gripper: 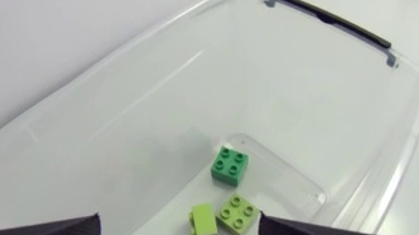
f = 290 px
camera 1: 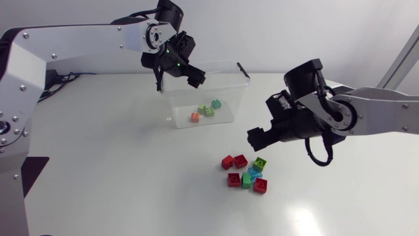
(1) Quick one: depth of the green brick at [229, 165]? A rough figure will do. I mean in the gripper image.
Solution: 12 inches
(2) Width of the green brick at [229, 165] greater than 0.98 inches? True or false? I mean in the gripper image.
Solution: True
